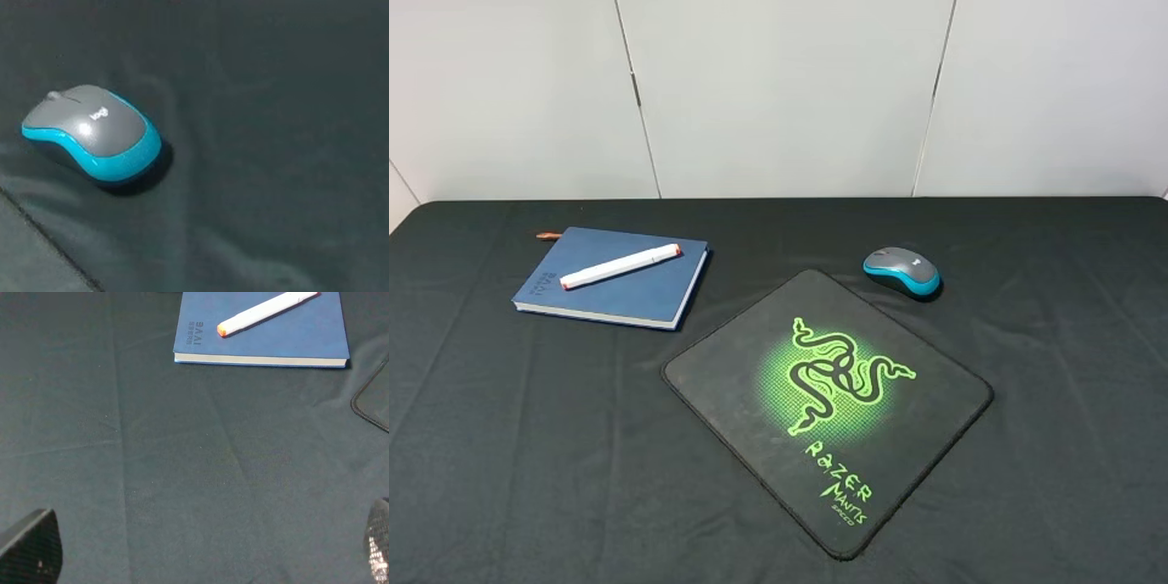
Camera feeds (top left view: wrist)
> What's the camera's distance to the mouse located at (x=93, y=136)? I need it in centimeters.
Approximately 46.4 cm.
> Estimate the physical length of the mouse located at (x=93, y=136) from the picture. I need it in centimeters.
Roughly 8.2 cm.
